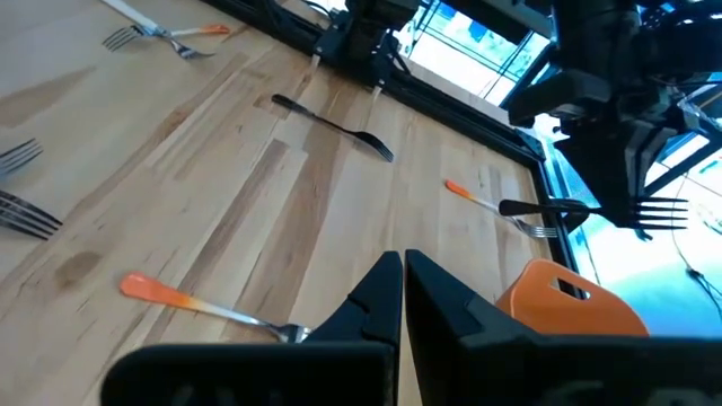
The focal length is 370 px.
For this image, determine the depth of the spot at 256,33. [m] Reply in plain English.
From the viewpoint of this photo, the spot at 256,33 is 0.566 m away.

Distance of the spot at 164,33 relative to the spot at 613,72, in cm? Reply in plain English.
Straight-line distance, the spot at 613,72 to the spot at 164,33: 49.4 cm.

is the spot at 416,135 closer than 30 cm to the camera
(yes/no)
No.

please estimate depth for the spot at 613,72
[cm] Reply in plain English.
Measured from the camera, the spot at 613,72 is 26.0 cm away.

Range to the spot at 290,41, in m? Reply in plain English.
In camera coordinates, the spot at 290,41 has a depth of 0.577 m.

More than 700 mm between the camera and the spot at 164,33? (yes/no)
No.

